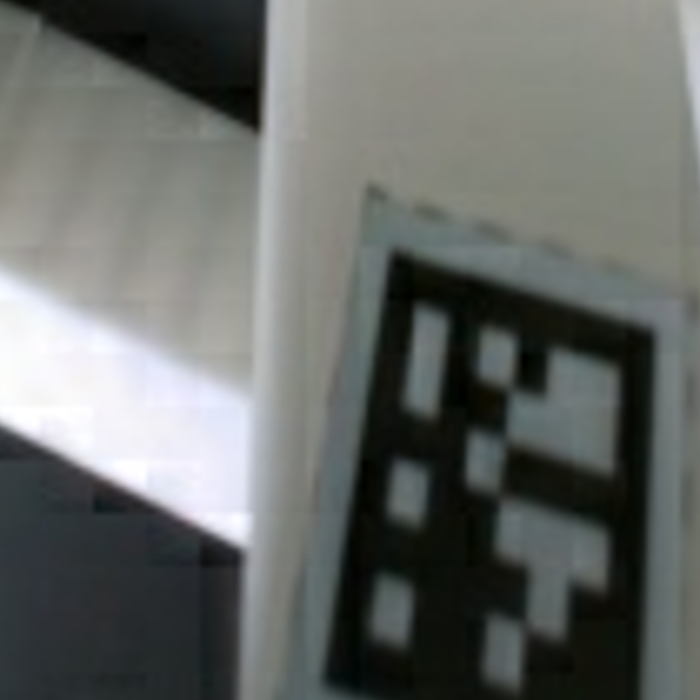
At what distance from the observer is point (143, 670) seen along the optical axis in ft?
0.825

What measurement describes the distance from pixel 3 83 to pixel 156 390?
0.039 meters

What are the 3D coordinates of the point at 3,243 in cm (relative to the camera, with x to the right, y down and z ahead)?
(-5.0, -0.9, 15.5)

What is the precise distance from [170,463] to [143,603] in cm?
8.4

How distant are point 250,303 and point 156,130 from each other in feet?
0.081

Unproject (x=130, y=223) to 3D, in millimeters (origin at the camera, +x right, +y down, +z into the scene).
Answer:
(-33, -11, 160)

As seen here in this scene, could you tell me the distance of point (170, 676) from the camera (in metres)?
0.250

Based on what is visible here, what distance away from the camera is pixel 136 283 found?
15.5 centimetres

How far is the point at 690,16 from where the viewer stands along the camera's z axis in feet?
0.450

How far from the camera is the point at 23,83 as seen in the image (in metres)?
0.168

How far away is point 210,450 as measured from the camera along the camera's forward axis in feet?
0.519

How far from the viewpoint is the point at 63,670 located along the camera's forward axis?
0.853 feet

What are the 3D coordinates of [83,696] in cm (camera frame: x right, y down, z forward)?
(-6.4, 4.7, 26.3)

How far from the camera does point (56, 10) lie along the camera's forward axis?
17.3cm

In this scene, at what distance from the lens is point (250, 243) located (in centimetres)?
16.1
